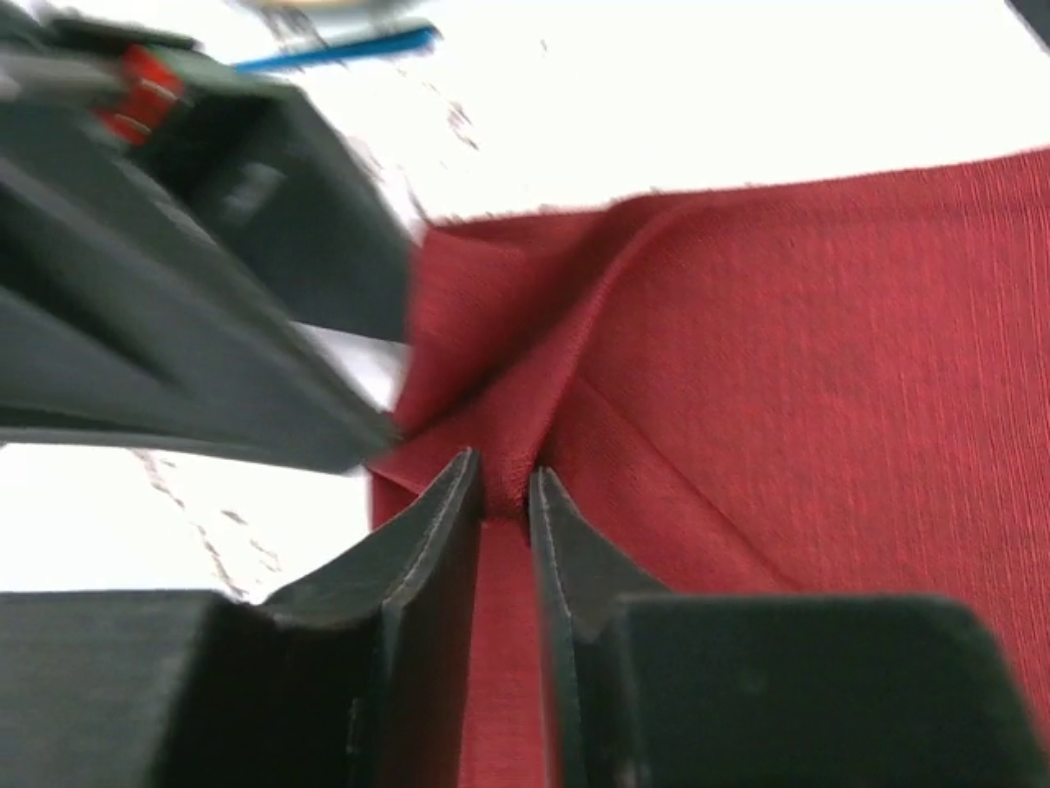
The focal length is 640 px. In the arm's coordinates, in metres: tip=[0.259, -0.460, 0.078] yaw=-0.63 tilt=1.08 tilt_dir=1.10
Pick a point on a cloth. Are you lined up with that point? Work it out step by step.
Cloth: pixel (781, 386)
Going straight down, the gripper lands at: (554, 492)
Gap right in the image ≈ 0.067 m
Gap up in the image ≈ 0.029 m
Image right, in the arm's axes = (cos(yaw), sin(yaw)) = (cos(-0.63), sin(-0.63)) = (0.808, -0.589)
Image up, in the arm's axes = (-sin(yaw), cos(yaw)) = (0.589, 0.808)
Move = gap right × image right + gap up × image up = 0.067 × (0.808, -0.589) + 0.029 × (0.589, 0.808) = (0.071, -0.016) m
New position = tip + move = (0.259, -0.460) + (0.071, -0.016) = (0.330, -0.476) m
Distance to move = √(0.071² + (-0.016)²) = 0.073 m
Lined up (within 0.02 m)? 0.073 ≥ 0.02, so no
